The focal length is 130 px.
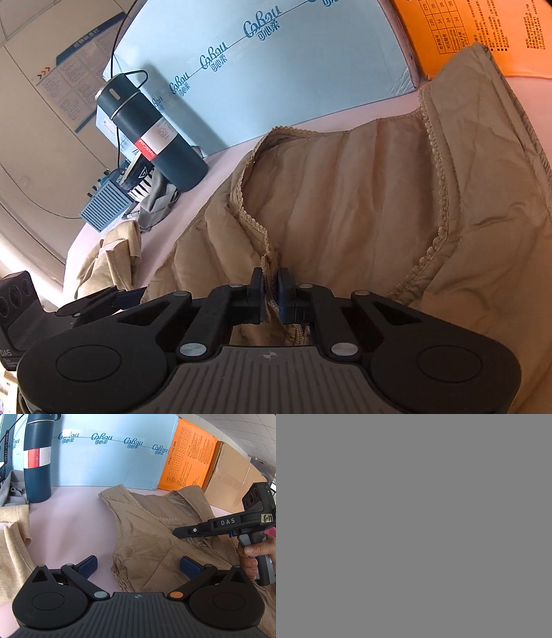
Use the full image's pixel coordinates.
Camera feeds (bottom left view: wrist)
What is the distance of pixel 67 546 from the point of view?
0.160 metres

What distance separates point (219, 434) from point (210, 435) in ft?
16.154

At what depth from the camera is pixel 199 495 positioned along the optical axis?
1.060ft

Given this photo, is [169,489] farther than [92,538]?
Yes

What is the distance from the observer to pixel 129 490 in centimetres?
38.6

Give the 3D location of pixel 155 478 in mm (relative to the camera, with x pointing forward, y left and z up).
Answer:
(407, -58, 161)

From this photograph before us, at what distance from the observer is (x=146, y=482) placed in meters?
0.405

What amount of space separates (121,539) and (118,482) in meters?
0.247

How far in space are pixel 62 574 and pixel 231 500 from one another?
0.664 metres

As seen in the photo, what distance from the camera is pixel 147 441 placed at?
1.030 ft

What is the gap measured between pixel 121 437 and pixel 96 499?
0.183 meters

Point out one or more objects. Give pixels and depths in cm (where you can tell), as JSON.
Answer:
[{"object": "scalloped lace edging", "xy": [139, 506]}, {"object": "light blue printed carton", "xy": [107, 457], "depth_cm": 30.6}, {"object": "pale pink tabletop", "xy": [69, 524], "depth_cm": 19.7}]

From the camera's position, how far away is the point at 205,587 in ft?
0.203

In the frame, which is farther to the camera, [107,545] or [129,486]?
[129,486]

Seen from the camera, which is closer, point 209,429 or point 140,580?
point 140,580

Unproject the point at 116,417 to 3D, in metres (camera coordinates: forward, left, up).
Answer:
(0.239, 0.056, 0.282)

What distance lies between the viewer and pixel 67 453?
0.836 feet

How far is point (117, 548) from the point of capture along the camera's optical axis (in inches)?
6.67
